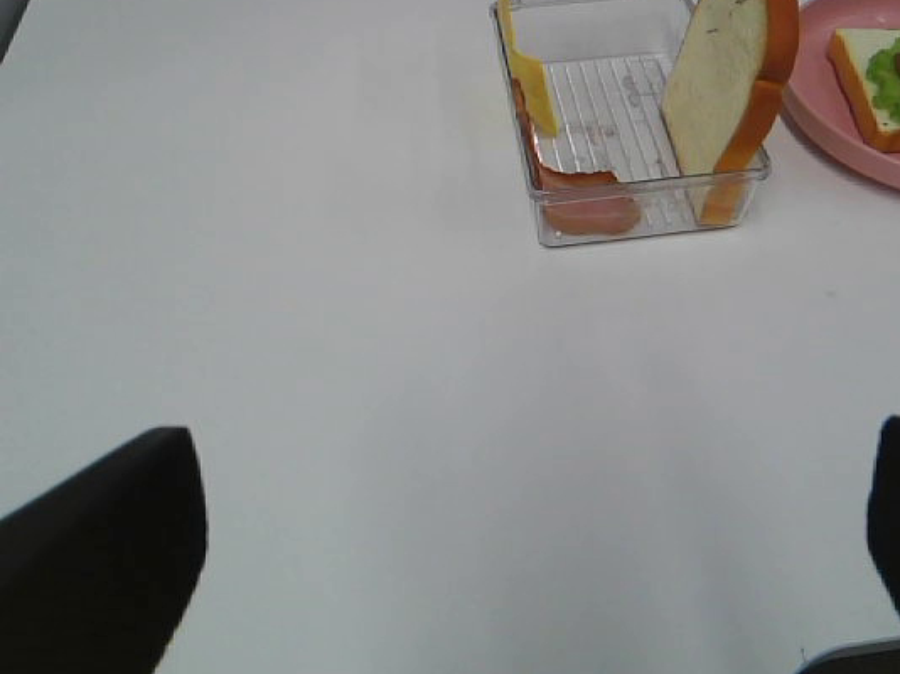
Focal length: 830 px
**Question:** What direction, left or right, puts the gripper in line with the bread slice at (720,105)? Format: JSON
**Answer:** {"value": "right"}

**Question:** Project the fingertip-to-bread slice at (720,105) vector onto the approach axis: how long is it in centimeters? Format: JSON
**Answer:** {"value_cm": 35.5}

